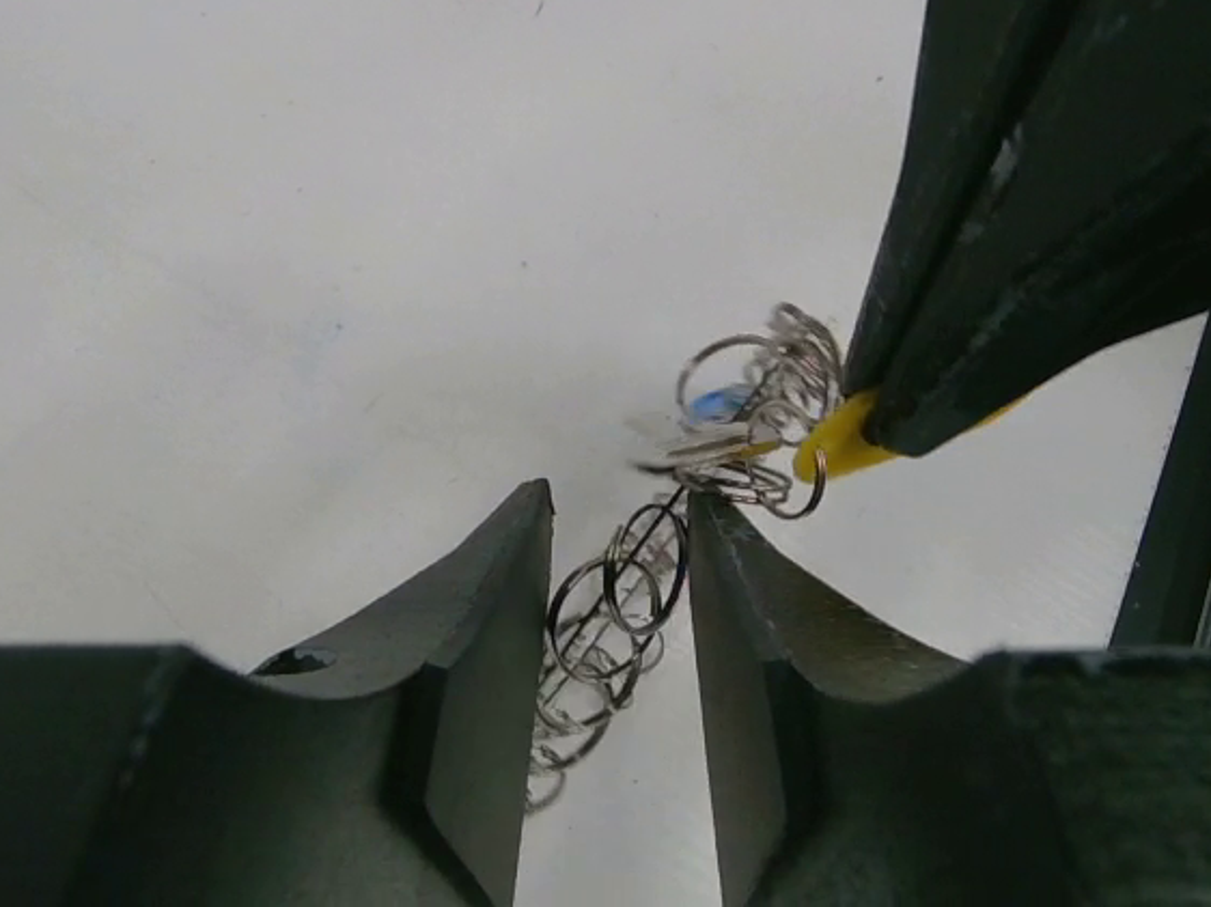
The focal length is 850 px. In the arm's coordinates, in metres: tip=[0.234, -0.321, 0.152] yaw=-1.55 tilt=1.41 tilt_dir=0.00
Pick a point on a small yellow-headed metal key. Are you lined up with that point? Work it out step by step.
Small yellow-headed metal key: at (841, 442)
Going straight down, the gripper lands at: (566, 687)
Error right in the picture ~ 0.030 m
Error up in the picture ~ -0.006 m (measured in the arm's xy plane; from this camera angle, the point appears above the landing spot)
Picture right, in the arm's axes = (cos(yaw), sin(yaw)) = (cos(-1.55), sin(-1.55)) = (0.021, -1.000)
Picture up, in the arm's axes = (-sin(yaw), cos(yaw)) = (1.000, 0.021)
Move = error right * picture right + error up * picture up = 0.030 * (0.021, -1.000) + (-0.006) * (1.000, 0.021) = (-0.005, -0.030) m
New position = tip + move = (0.234, -0.321) + (-0.005, -0.030) = (0.229, -0.351) m
Length of the move = sqrt((-0.005)**2 + (-0.030)**2) = 0.030 m
Lined up (within 0.02 m)? 0.030 >= 0.02, so no
